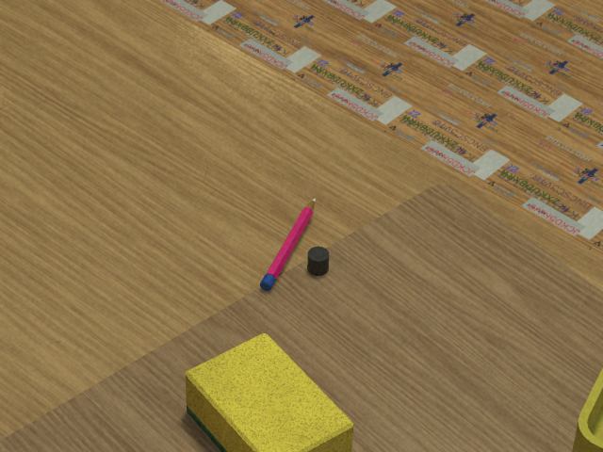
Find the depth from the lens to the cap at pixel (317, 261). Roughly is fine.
1.2 m
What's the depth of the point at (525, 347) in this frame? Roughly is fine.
1.2 m
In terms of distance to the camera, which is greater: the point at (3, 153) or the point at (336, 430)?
the point at (3, 153)
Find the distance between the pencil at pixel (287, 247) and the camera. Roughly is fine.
1.2 m
